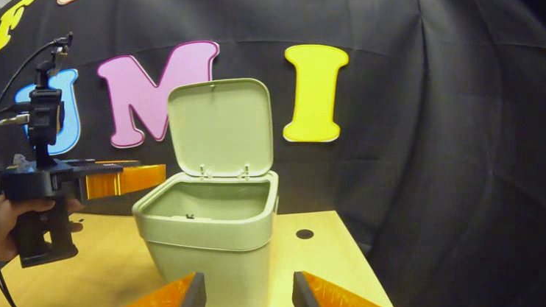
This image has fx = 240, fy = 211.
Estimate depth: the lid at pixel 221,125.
Approximately 42.2 centimetres.

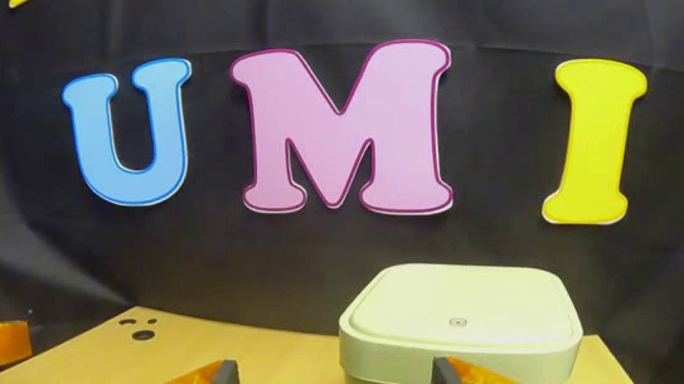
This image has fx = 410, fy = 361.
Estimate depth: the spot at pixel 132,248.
Approximately 77.6 centimetres.

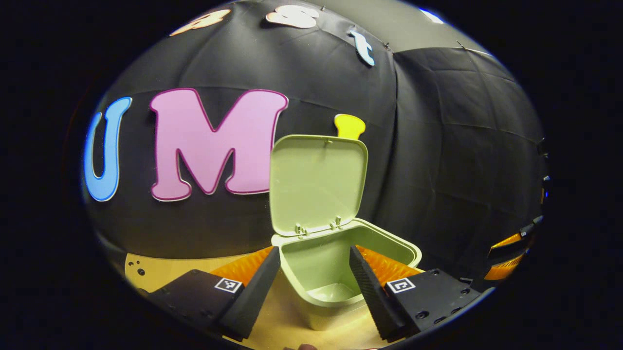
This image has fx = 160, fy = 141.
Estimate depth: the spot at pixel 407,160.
Approximately 68.0 centimetres.

